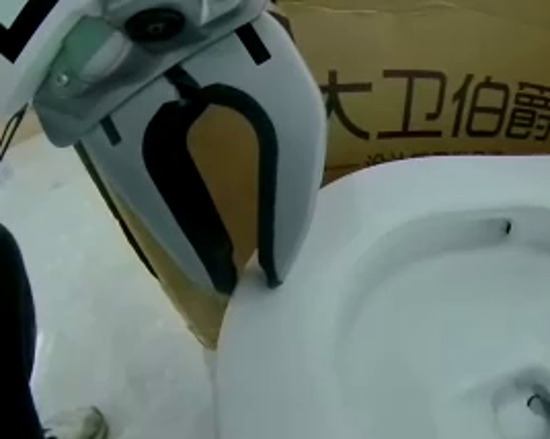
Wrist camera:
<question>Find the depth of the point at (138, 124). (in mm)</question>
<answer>Roughly 123 millimeters.</answer>
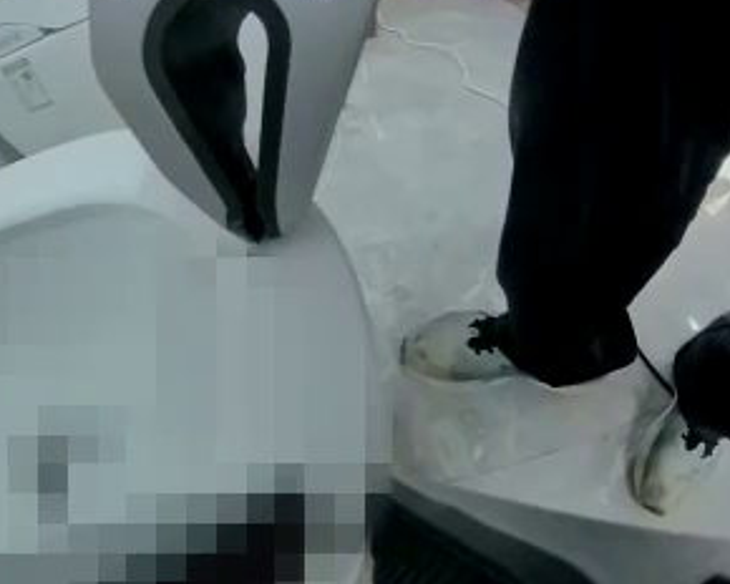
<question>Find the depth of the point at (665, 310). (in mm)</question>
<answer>Roughly 559 millimeters.</answer>
